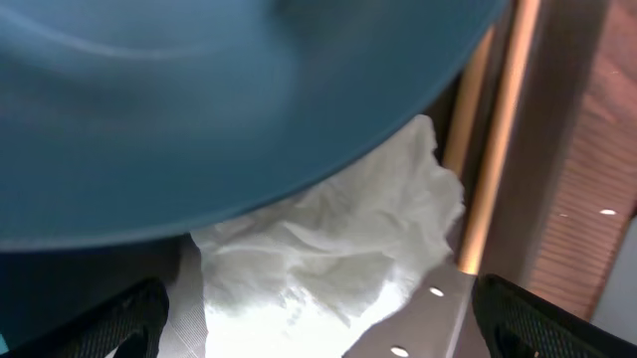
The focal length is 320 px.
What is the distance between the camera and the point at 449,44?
7.4 centimetres

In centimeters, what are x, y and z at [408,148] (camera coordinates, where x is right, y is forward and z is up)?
(2.5, 9.1, 0.9)

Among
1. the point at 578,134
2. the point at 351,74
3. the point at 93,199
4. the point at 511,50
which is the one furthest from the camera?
the point at 578,134

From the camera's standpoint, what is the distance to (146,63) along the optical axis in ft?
0.314

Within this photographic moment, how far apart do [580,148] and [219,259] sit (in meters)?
0.173

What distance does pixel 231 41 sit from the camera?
0.099 meters

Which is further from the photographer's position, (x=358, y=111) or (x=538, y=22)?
(x=538, y=22)

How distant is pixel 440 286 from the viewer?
137mm

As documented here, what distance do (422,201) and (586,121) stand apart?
120 millimetres

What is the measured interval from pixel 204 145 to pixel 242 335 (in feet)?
0.193

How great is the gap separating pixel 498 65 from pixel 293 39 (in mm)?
87

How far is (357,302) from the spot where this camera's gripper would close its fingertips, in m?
0.014

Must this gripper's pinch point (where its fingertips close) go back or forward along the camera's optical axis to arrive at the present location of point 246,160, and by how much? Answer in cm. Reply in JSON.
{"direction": "back", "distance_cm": 1.9}

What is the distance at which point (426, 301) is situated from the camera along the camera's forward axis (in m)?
0.136

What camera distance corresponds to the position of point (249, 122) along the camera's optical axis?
0.087 meters

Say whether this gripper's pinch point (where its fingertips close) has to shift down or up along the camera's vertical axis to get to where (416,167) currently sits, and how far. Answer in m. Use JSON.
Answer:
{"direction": "up", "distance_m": 0.037}

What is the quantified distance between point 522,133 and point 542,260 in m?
0.065

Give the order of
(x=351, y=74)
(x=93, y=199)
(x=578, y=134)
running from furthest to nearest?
(x=578, y=134) → (x=351, y=74) → (x=93, y=199)

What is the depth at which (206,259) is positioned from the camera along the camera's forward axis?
0.092m

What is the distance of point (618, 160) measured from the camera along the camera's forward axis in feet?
0.539

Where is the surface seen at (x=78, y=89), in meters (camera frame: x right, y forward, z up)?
(-0.068, 0.089, 0.025)

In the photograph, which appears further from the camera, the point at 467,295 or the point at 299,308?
the point at 467,295

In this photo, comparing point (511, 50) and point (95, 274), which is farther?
point (511, 50)

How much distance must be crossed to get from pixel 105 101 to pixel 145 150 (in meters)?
0.025

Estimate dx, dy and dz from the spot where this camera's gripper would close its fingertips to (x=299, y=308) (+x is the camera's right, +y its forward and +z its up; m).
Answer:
(-0.006, 0.002, -0.005)

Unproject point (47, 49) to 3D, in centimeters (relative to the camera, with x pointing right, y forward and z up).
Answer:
(-7.6, 8.8, 3.6)

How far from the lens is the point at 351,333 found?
0.101 meters
